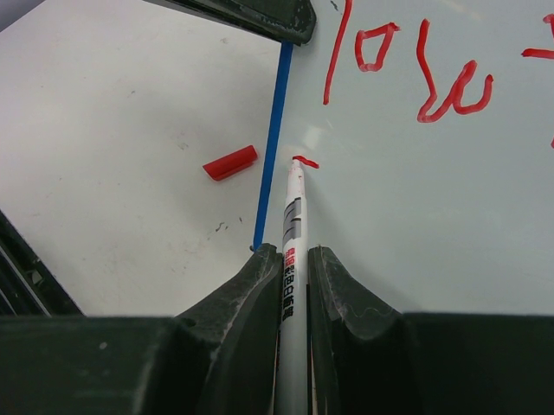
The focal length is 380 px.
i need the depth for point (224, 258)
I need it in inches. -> approximately 10.8 inches
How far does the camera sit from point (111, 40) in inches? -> approximately 15.8 inches
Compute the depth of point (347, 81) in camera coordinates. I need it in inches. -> approximately 6.5 inches
